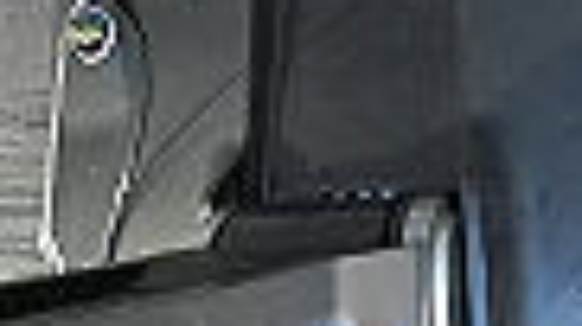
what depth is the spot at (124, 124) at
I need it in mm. 561
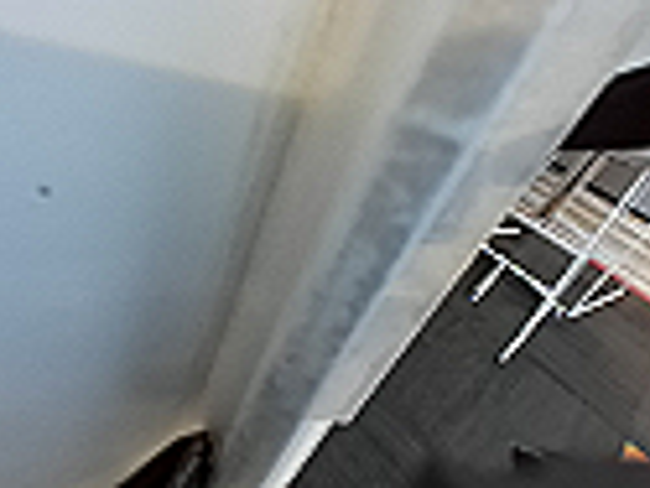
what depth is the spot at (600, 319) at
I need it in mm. 2049
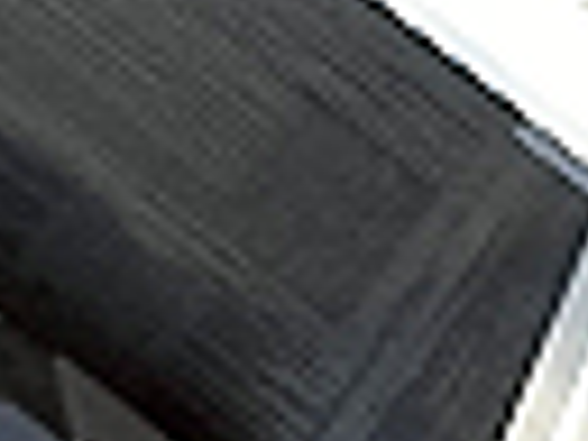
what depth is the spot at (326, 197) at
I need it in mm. 802
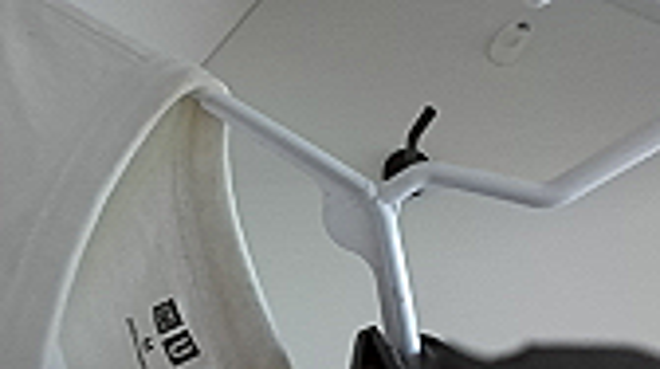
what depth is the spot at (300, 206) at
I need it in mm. 300
